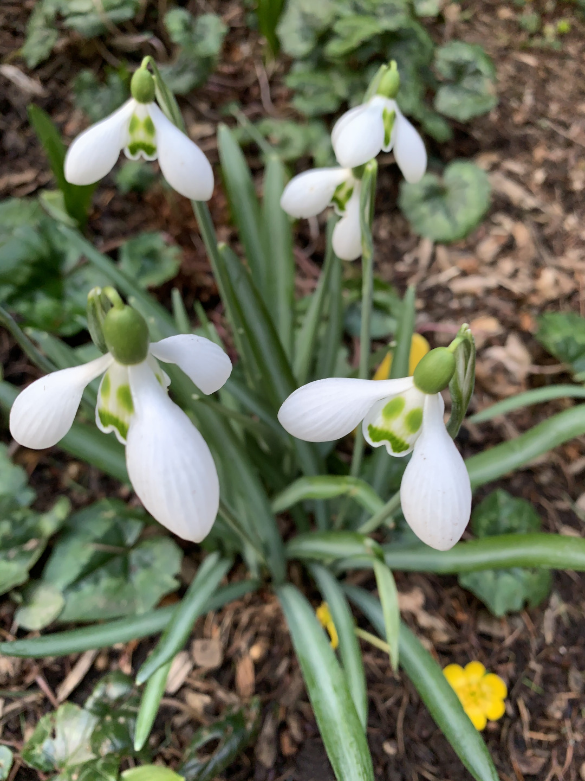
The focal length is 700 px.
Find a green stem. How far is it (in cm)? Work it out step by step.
Pixel: (366, 294)
Opposite edges: (338, 519), (372, 160)
Size in pixels = sqrt((372 - 338)^2 + (519 - 160)^2) = 361 px
Physical size: about 8.7 cm
Depth = focal length * physical size / size in pixels = 700 * 8.7 / 361 = 16.9 cm
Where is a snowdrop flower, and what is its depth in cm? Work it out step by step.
Pixel: (139, 416)
Opposite edges: (88, 365), (218, 503)
Size in pixels = sqrt((218 - 88)^2 + (503 - 365)^2) = 190 px
Physical size: about 3.3 cm
Depth = focal length * physical size / size in pixels = 700 * 3.3 / 190 = 12.2 cm
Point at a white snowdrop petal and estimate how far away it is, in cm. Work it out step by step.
Pixel: (169, 461)
Opposite edges: (135, 365), (197, 541)
Size in pixels = sqrt((197 - 135)^2 + (541 - 365)^2) = 187 px
Physical size: about 3.2 cm
Depth = focal length * physical size / size in pixels = 700 * 3.2 / 187 = 12.0 cm
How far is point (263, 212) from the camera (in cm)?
23.6
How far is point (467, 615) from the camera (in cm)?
23.9
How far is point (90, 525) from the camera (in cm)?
22.5
